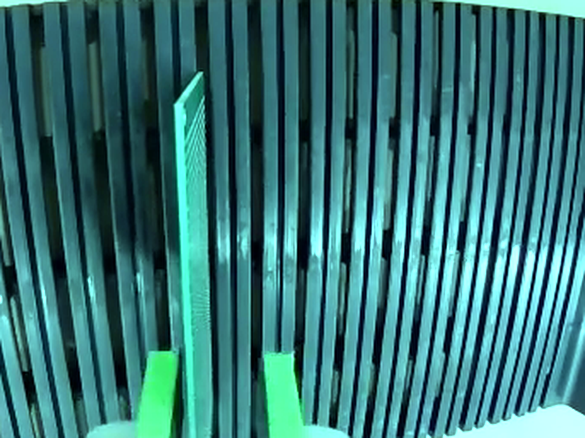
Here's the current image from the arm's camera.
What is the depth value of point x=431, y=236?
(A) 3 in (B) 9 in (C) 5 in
B
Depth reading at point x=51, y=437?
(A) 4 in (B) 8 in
B
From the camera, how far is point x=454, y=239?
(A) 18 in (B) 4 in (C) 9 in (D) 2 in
C
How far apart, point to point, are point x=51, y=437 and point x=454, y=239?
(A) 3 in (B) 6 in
B
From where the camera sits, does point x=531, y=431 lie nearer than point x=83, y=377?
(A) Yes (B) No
B
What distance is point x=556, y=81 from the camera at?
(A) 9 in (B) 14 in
A
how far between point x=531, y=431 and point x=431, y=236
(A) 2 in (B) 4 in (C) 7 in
C
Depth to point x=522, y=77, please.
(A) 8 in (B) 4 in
A
